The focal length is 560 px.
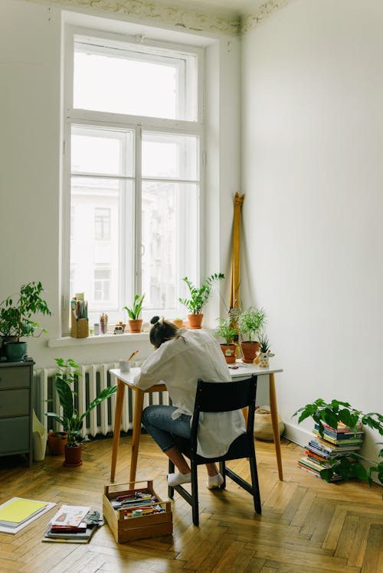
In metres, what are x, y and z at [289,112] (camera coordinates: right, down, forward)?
(0.81, -1.44, 4.64)

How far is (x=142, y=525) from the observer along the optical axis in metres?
3.03

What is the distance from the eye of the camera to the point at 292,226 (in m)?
4.62

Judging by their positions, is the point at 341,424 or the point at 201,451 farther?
the point at 341,424

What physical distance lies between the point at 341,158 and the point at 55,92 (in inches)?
93.7

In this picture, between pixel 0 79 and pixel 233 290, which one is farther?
pixel 233 290

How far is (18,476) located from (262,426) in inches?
78.6

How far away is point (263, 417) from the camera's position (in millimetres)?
4793

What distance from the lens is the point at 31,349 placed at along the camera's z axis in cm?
456

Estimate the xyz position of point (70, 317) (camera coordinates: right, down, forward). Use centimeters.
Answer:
(-103, 26, 479)

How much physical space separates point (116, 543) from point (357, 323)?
2122mm

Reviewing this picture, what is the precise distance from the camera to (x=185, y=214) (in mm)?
5551

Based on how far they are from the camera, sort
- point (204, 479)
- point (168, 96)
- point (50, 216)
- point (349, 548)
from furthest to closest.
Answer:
point (168, 96)
point (50, 216)
point (204, 479)
point (349, 548)

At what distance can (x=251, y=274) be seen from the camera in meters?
5.23

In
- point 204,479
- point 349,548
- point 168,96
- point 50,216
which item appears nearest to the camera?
point 349,548

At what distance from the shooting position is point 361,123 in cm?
385

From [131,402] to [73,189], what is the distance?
197 cm

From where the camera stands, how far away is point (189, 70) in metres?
5.52

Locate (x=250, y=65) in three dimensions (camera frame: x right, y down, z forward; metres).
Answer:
(0.55, -2.07, 5.23)

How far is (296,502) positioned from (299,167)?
2539mm

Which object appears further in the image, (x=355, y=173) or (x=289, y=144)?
(x=289, y=144)

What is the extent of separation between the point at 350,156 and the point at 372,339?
1291 millimetres

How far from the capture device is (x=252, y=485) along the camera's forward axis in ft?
11.4
